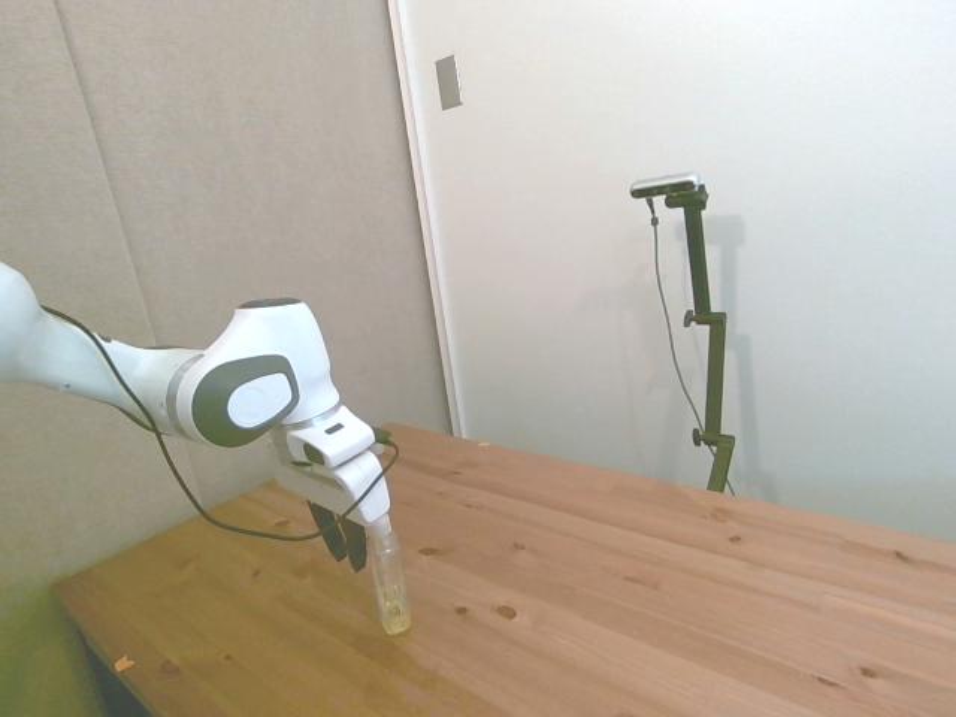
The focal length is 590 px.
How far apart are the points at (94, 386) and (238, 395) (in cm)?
14.4
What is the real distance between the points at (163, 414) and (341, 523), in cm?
23.8
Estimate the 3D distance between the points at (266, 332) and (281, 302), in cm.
3.8
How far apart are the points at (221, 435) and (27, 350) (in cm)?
16.8
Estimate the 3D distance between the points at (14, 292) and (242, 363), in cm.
18.9
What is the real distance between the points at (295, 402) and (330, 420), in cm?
6.1
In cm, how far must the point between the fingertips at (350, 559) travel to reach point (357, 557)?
3.7
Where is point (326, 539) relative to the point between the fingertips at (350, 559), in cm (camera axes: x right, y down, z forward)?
-3.1, -2.4, 0.1
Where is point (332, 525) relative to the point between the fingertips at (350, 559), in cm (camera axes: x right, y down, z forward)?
-2.3, -4.4, -0.1
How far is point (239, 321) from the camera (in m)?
0.609
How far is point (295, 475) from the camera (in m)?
0.732
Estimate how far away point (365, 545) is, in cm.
73.1
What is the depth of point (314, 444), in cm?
63.3
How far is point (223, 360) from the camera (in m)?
0.571
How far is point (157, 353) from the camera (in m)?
0.627
